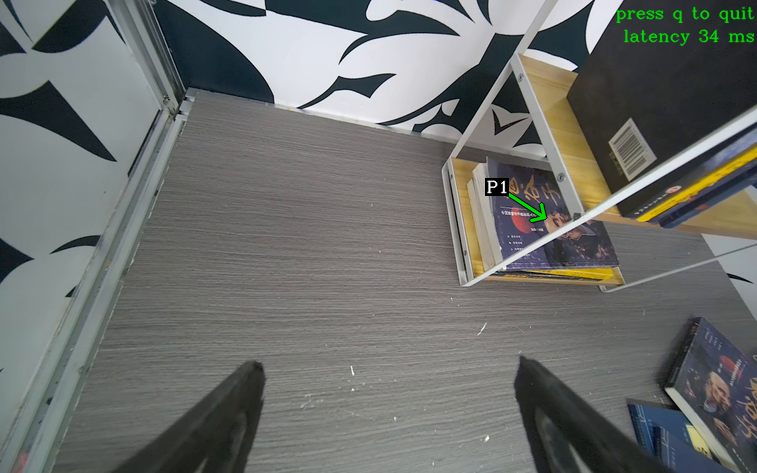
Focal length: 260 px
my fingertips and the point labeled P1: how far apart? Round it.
37cm

